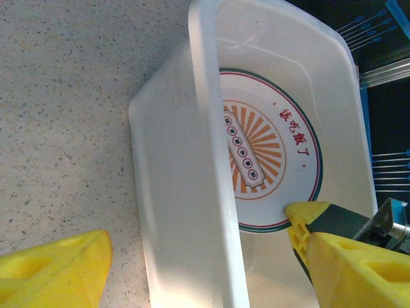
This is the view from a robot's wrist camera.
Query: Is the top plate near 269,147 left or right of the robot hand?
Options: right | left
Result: right
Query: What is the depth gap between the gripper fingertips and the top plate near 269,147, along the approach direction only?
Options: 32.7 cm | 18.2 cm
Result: 18.2 cm
